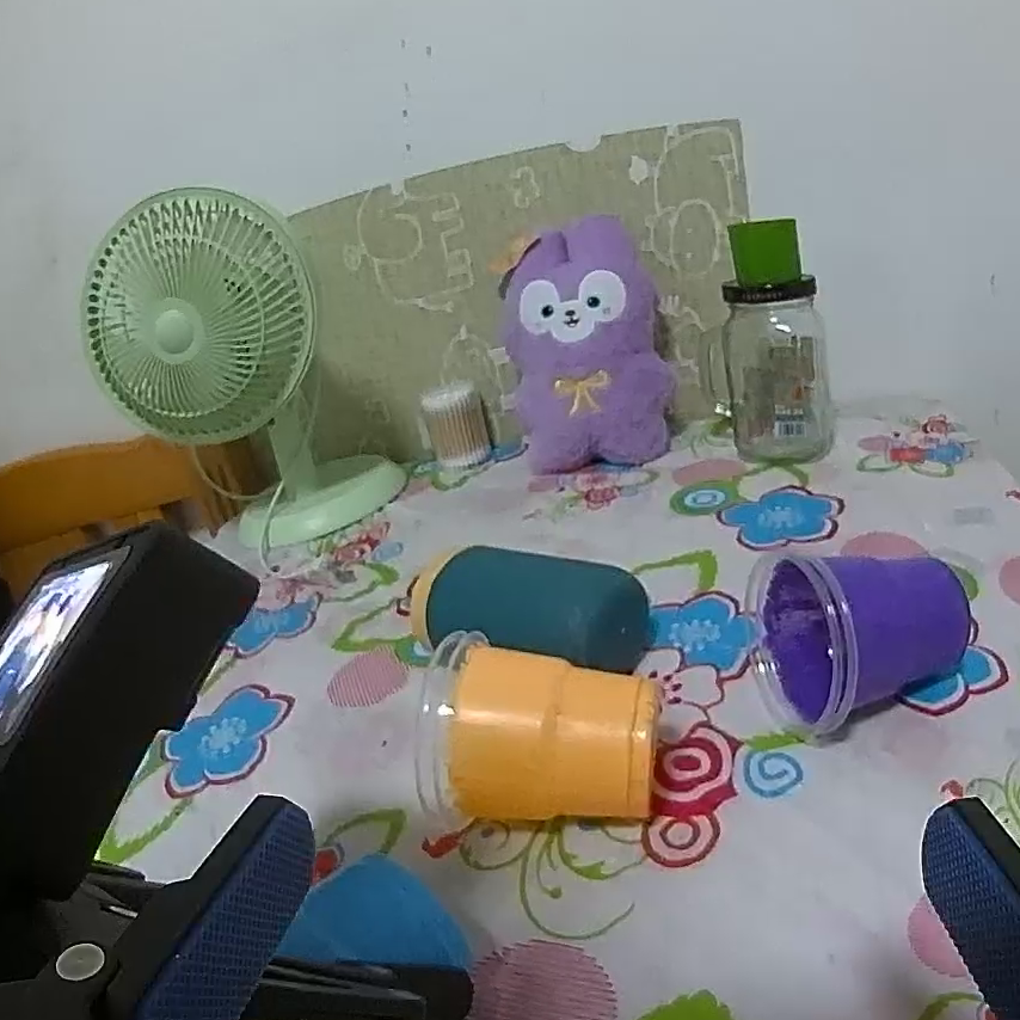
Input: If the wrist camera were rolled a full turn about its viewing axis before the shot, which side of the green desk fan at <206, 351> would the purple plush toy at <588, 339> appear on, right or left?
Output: Right
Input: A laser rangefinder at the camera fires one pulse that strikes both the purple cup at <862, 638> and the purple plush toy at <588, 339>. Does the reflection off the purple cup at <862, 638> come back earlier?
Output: Yes
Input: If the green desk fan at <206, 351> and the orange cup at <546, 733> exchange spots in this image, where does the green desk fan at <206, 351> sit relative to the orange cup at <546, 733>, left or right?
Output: Right
